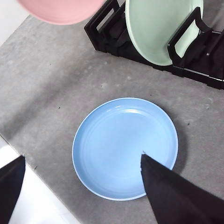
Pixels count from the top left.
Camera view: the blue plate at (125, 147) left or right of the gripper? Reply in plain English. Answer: To center on the blue plate at (125, 147), the arm must translate right.
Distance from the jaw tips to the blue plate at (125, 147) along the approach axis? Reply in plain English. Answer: Projected onto the approach axis, the distance from the fingertips to the blue plate at (125, 147) comes to 24.4 centimeters.
